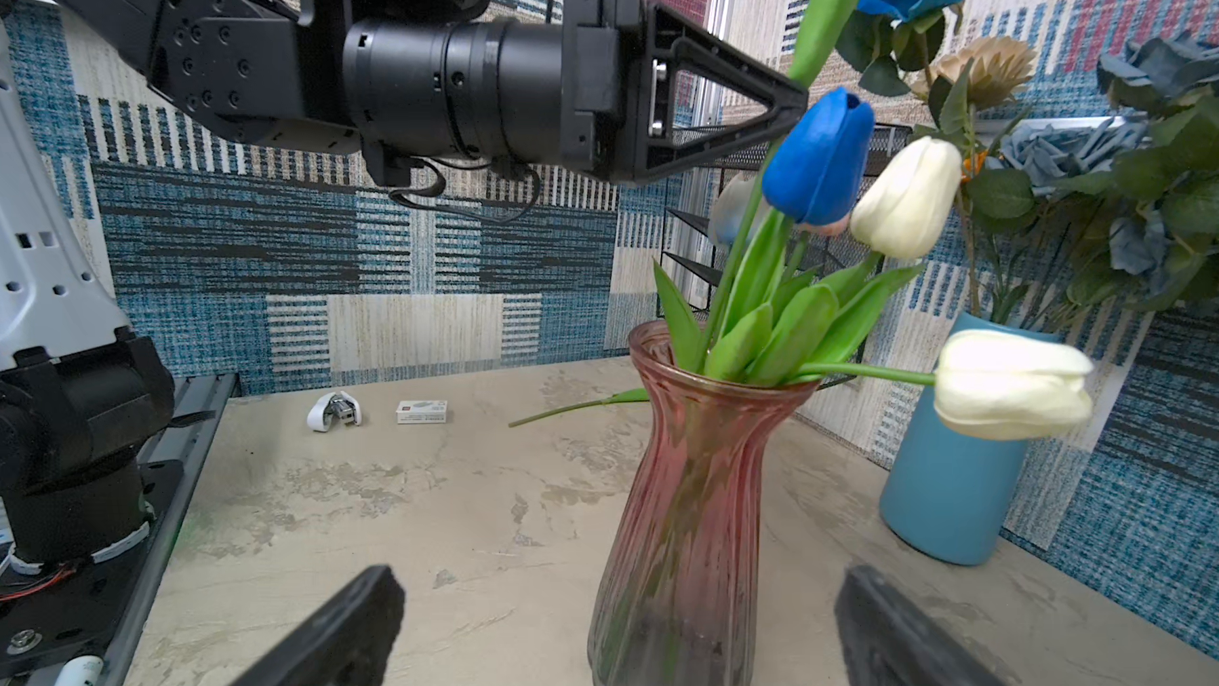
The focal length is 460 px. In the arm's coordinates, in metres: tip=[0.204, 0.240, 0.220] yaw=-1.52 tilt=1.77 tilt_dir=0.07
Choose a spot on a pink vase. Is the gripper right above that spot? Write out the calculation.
Pink vase: pixel (674, 623)
Going straight down, the gripper lands: below the picture
Gap right in the picture ≈ 0.048 m
Gap up in the picture ≈ 0.121 m
Picture right, in the arm's axes = (cos(yaw), sin(yaw)) = (cos(-1.52), sin(-1.52)) = (0.051, -0.999)
Picture up, in the arm's axes = (-sin(yaw), cos(yaw)) = (0.999, 0.051)
Move = gap right × picture right + gap up × picture up = 0.048 × (0.051, -0.999) + 0.121 × (0.999, 0.051) = (0.123, -0.042) m
Target = tip + move = (0.204, 0.240) + (0.123, -0.042) = (0.327, 0.198) m
Distance to move = √(0.123² + (-0.042)²) = 0.130 m
Lined up (within 0.02 m)? 0.130 ≥ 0.02, so no
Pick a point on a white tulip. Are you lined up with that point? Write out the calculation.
White tulip: pixel (900, 216)
Going straight down, the gripper lands: below the picture
Gap right in the picture ≈ 0.105 m
Gap up in the picture ≈ 0.108 m
Picture right, in the arm's axes = (cos(yaw), sin(yaw)) = (cos(-1.52), sin(-1.52)) = (0.051, -0.999)
Picture up, in the arm's axes = (-sin(yaw), cos(yaw)) = (0.999, 0.051)
Move = gap right × picture right + gap up × picture up = 0.105 × (0.051, -0.999) + 0.108 × (0.999, 0.051) = (0.113, -0.099) m
Target = tip + move = (0.204, 0.240) + (0.113, -0.099) = (0.317, 0.141) m
Distance to move = √(0.113² + (-0.099)²) = 0.150 m
Lined up (within 0.02 m)? 0.150 ≥ 0.02, so no
